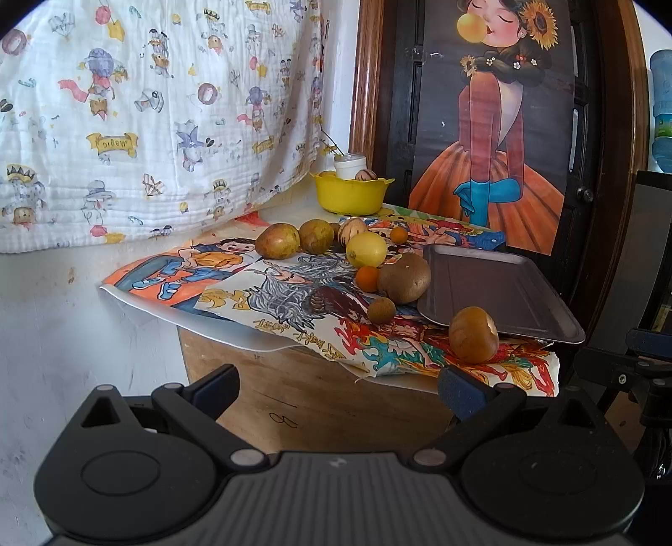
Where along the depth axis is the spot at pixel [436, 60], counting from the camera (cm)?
84.8 centimeters.

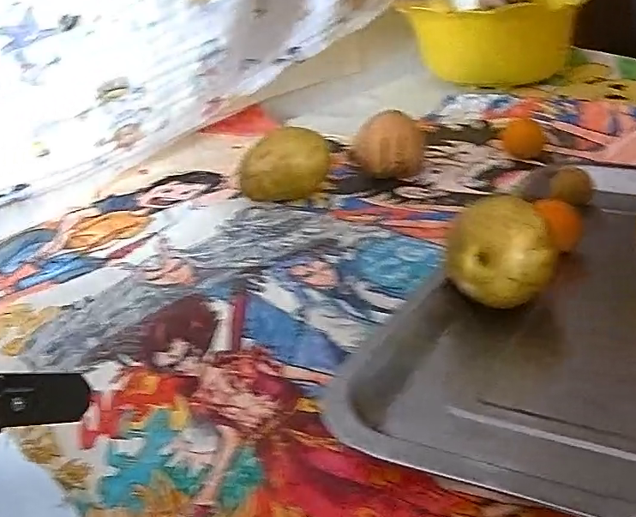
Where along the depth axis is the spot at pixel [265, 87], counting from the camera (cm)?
66.1 centimeters.

